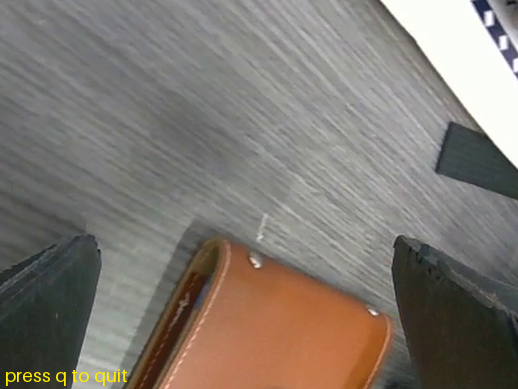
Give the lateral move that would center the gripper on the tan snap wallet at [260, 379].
Right 5mm

